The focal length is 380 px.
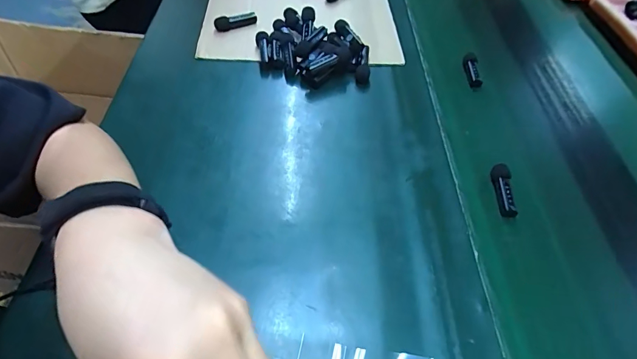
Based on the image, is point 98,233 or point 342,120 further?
point 342,120

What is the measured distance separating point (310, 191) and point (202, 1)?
0.461m

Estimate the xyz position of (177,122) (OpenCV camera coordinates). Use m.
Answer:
(-0.169, -0.068, 0.458)

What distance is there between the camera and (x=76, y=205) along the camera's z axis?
0.642 feet

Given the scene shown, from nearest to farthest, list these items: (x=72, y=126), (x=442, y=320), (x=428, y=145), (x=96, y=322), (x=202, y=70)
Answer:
1. (x=96, y=322)
2. (x=72, y=126)
3. (x=442, y=320)
4. (x=428, y=145)
5. (x=202, y=70)

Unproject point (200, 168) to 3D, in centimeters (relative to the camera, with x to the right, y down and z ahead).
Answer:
(-12.8, -1.1, 41.4)

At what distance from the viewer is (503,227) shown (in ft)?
1.338

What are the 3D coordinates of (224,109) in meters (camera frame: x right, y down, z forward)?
(-0.118, -0.087, 0.482)

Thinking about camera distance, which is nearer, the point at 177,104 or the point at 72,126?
the point at 72,126

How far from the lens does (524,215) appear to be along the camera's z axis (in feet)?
1.379

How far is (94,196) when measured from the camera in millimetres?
201

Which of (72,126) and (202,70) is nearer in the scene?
(72,126)

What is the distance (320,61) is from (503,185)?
10.63 inches

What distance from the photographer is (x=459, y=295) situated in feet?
1.138

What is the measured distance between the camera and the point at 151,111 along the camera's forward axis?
46.8 cm

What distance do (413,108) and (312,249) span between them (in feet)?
0.821

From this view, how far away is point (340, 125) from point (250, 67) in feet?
0.532

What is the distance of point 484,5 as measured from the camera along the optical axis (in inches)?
44.71

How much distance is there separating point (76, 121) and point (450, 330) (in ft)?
1.127

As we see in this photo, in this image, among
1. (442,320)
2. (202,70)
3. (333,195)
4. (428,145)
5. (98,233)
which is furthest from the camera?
(202,70)

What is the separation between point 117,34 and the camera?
715 millimetres

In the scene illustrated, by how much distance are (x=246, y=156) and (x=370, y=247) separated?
176 millimetres

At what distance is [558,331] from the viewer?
0.367 m
